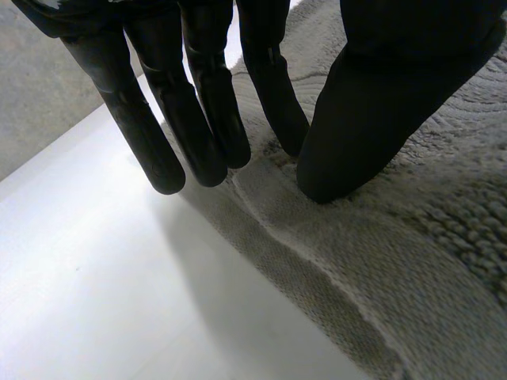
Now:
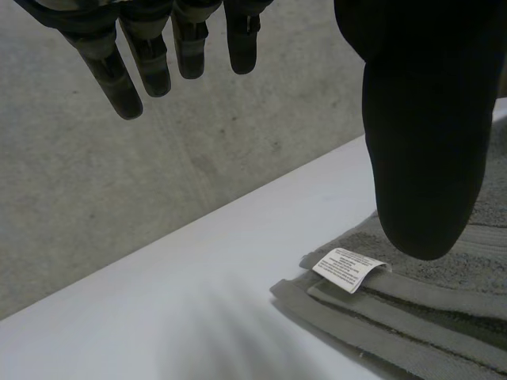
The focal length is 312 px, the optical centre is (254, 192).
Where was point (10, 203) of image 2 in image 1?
out of view
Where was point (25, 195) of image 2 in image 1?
out of view
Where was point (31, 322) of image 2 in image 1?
[67, 144]
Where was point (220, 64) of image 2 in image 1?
out of view
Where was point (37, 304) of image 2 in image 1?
[64, 135]
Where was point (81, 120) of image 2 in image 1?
out of view
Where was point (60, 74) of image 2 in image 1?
out of view
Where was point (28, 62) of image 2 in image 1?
out of view
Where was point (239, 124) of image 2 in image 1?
out of view
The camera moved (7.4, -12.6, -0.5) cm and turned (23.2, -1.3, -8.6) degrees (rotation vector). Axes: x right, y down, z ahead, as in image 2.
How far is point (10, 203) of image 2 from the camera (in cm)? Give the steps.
Match in image 1: out of view, so can't triangulate
Depth ≈ 53.1 cm
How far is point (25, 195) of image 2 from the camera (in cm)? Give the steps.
Match in image 1: out of view, so can't triangulate
Depth ≈ 53.9 cm
